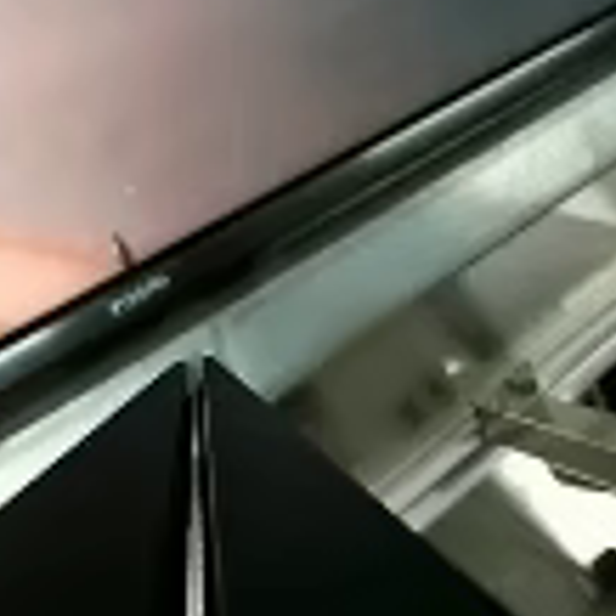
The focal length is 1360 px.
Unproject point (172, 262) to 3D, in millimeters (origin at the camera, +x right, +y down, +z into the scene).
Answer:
(-51, -17, 506)

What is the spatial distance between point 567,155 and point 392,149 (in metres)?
0.100

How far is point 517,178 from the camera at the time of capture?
0.617 meters

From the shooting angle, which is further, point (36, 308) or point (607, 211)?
point (607, 211)

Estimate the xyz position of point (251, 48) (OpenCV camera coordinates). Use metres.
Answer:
(-0.022, -0.104, 0.537)

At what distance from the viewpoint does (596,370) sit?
0.616 m

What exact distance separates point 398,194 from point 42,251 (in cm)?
16.8

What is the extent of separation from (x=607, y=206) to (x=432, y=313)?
0.451 feet

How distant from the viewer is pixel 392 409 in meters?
0.559

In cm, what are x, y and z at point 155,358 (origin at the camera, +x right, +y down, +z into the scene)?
(-5.3, 1.8, 47.4)

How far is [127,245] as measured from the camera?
494 millimetres

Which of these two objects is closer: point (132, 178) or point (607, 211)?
point (132, 178)

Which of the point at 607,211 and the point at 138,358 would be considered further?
the point at 607,211

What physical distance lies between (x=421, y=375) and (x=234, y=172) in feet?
0.385

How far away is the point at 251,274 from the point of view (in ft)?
1.736

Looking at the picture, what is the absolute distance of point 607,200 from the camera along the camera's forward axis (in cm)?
66.4

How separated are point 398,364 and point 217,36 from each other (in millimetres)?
152

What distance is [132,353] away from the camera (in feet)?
1.569

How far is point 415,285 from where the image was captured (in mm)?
566

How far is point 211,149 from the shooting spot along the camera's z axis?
0.522 m

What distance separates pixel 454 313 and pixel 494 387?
3.5 cm
